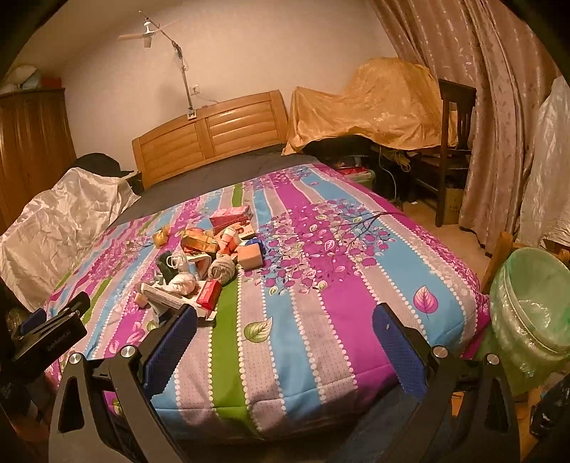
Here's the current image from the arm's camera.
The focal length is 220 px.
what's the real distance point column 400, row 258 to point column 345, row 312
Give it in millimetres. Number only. 150
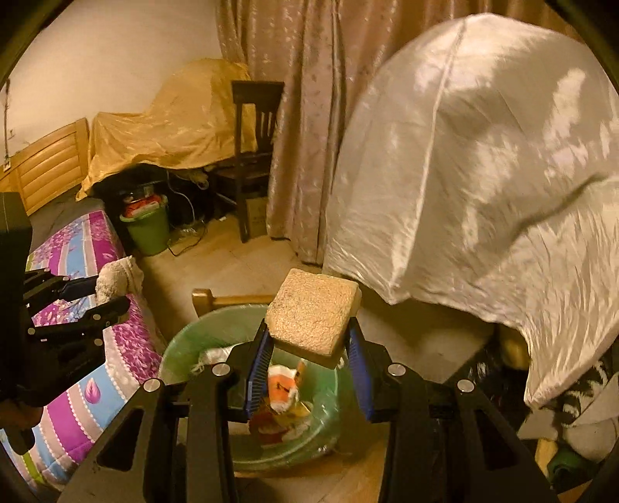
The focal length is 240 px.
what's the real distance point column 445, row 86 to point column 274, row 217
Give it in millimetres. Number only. 1223
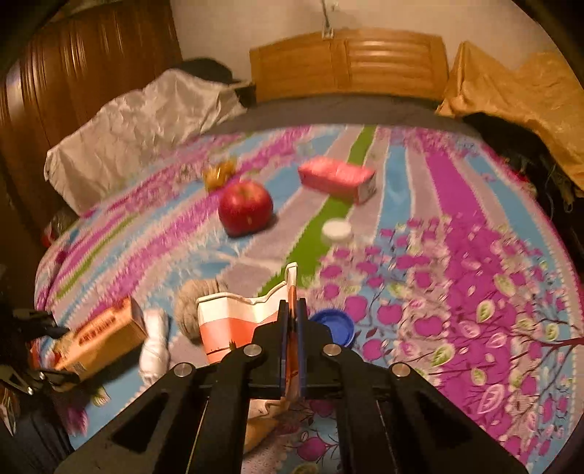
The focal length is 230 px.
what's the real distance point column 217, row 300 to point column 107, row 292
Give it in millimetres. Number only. 269
